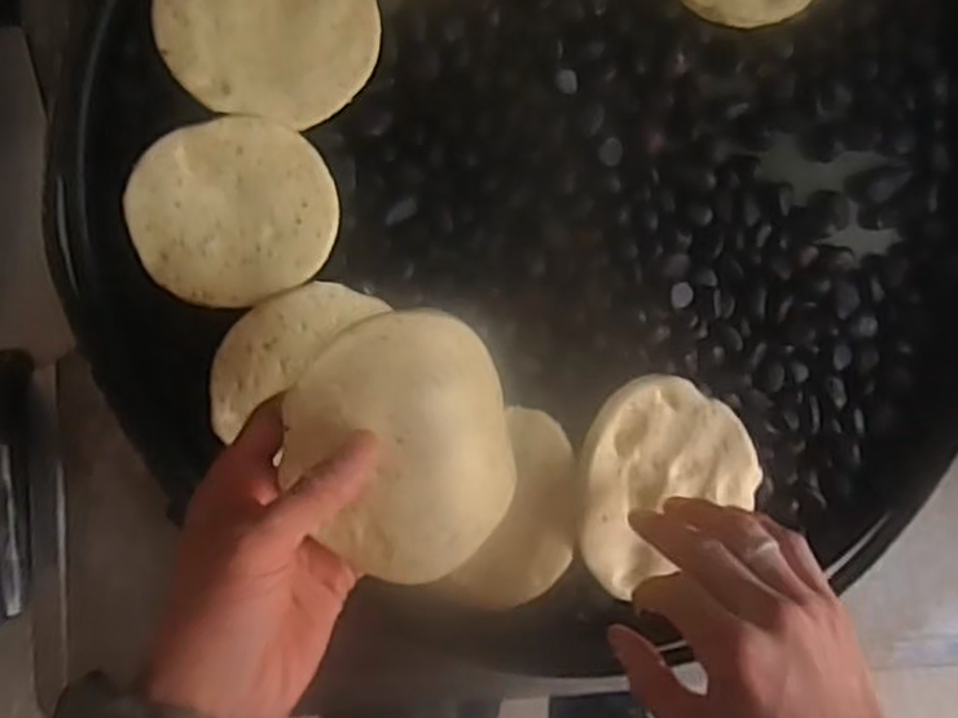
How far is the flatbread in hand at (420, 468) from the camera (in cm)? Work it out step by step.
Opposite edges: (397, 311), (397, 584)
Actual span ≈ 12.2 cm
Apparent span = 584 - 311 = 273 px
Focal length ≈ 870 px
Depth = focal length * actual span / apparent span = 870 * 12.2 / 273 = 38.9 cm
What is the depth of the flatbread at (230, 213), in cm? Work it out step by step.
Opposite edges: (123, 213), (339, 213)
Actual span ≈ 11.8 cm
Apparent span = 339 - 123 = 216 px
Depth = focal length * actual span / apparent span = 870 * 11.8 / 216 = 47.5 cm
